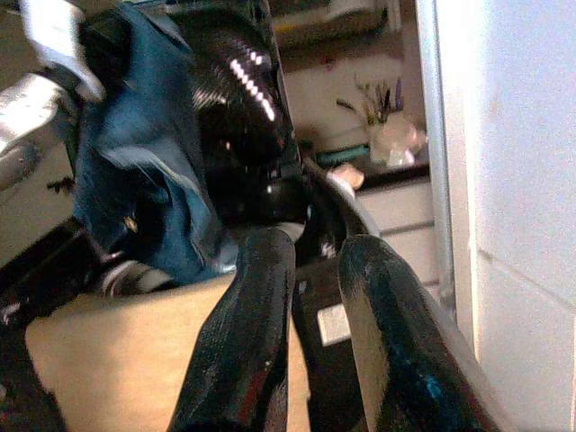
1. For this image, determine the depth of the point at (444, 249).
40.5 cm.
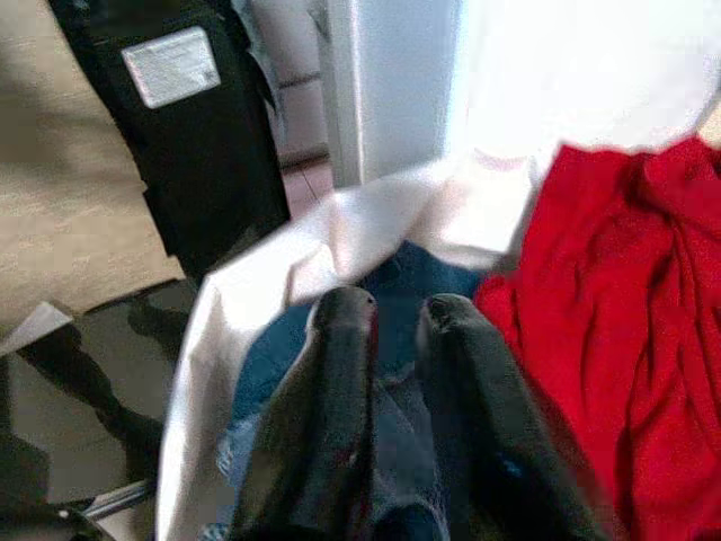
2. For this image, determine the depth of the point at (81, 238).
40.9 cm.
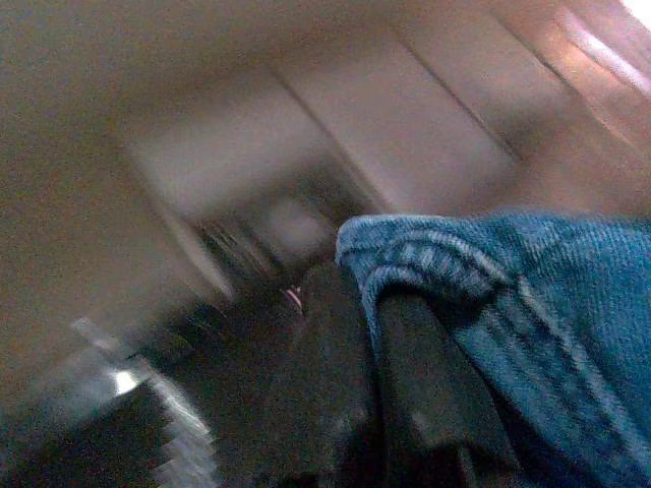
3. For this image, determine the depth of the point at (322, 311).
7.3 cm.
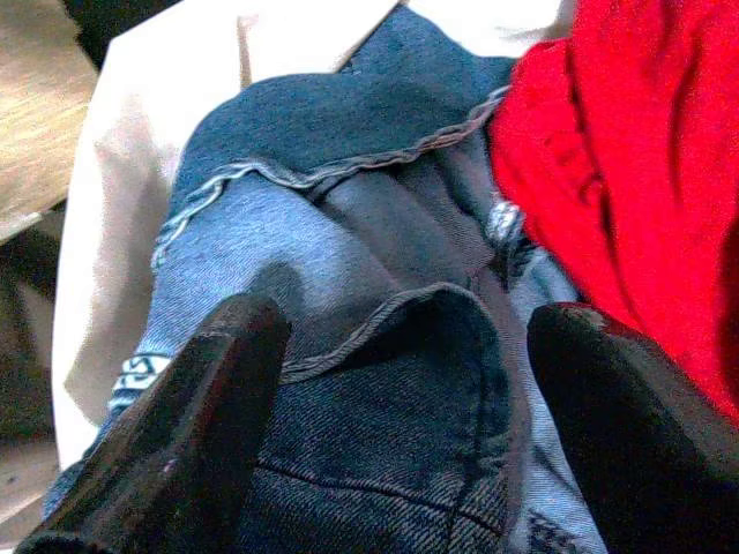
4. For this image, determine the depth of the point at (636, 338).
7.6 cm.
